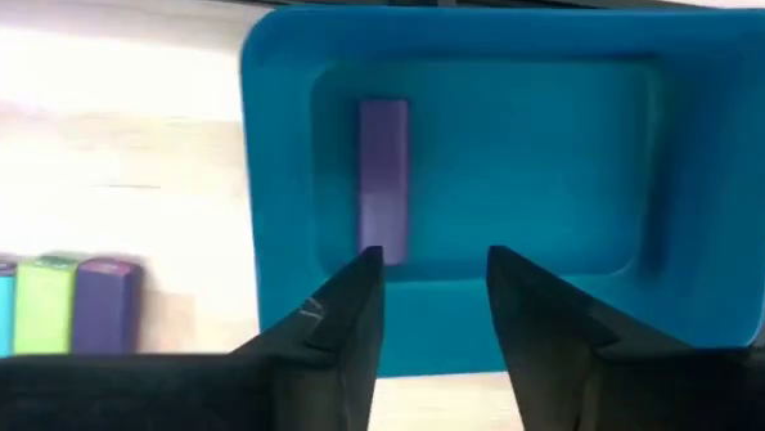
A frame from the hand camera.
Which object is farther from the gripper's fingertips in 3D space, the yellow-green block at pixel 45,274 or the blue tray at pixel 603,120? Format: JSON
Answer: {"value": "yellow-green block"}
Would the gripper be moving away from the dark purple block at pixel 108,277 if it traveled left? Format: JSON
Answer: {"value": false}
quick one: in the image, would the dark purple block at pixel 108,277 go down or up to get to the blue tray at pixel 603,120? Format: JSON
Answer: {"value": "up"}
